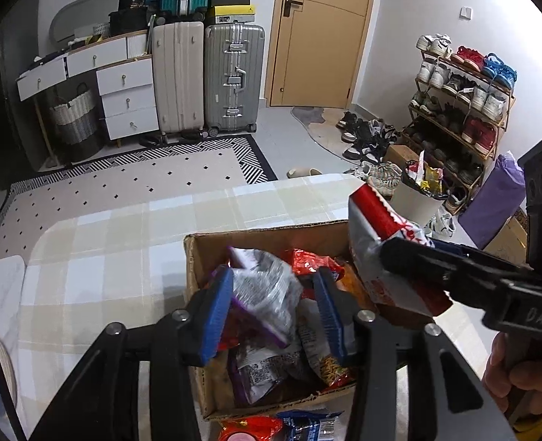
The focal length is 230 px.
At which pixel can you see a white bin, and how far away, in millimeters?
[420,198], 852 millimeters

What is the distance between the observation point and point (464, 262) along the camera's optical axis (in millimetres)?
93

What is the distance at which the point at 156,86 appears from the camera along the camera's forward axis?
1.170m

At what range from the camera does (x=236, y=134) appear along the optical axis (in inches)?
64.72

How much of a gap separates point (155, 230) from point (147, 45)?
1384 millimetres

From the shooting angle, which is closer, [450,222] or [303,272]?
[303,272]

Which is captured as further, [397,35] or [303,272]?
[397,35]

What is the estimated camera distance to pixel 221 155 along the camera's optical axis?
56.29 inches

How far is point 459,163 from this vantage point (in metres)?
1.203

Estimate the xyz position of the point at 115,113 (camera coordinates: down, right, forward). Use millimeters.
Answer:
(-703, -1049, 1176)

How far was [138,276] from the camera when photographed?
28.5 cm

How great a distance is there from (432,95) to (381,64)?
846 millimetres

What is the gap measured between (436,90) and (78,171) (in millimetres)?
2676

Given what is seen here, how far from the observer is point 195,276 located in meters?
0.213

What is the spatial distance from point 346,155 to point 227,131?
2.929 feet

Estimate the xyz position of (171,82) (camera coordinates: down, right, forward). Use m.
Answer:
(-0.872, -0.639, 1.193)

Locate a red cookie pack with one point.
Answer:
(243, 438)

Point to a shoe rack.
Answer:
(465, 100)

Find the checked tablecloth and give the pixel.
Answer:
(111,247)

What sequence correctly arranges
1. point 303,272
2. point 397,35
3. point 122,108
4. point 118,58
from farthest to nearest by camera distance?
point 397,35
point 122,108
point 118,58
point 303,272

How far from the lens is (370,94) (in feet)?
7.098
